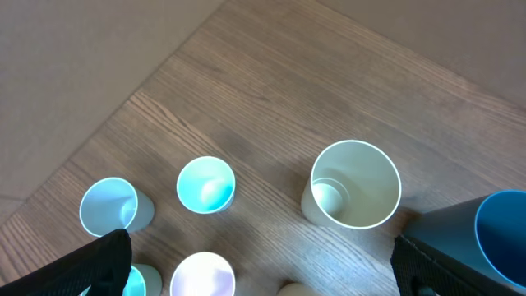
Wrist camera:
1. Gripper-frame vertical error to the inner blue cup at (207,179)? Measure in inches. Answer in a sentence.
In the gripper's own frame, the vertical correction needed to align with the inner blue cup at (207,179) is 6.1 inches down.
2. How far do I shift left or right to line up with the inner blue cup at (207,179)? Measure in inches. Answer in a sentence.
The horizontal offset in the image from the tool tip to the inner blue cup at (207,179) is 3.5 inches left.
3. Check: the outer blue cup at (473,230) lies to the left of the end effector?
No
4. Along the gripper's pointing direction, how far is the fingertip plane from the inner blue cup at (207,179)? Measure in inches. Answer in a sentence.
The fingertips would draw even with the inner blue cup at (207,179) after a forward move of 11.2 inches.
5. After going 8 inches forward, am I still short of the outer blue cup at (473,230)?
No
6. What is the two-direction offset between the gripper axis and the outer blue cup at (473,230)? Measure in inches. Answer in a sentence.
The sideways and vertical offset from the gripper's axis to the outer blue cup at (473,230) is 8.1 inches right and 4.5 inches down.
